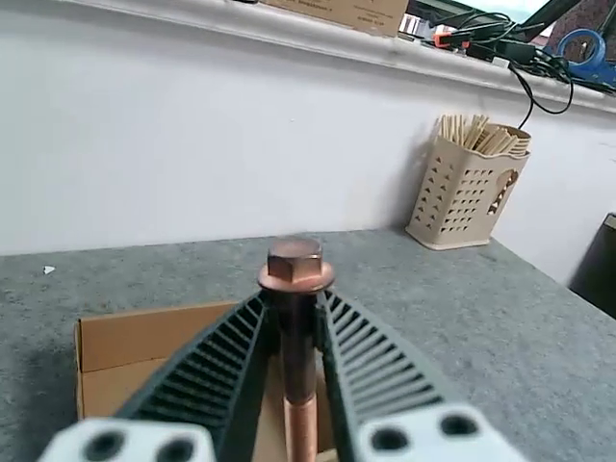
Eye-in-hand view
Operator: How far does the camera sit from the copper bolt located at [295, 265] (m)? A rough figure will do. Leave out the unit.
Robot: 0.11
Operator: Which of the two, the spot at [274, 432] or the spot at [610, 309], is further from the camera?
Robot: spot at [610, 309]
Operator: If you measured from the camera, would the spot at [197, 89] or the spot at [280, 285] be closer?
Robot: spot at [280, 285]
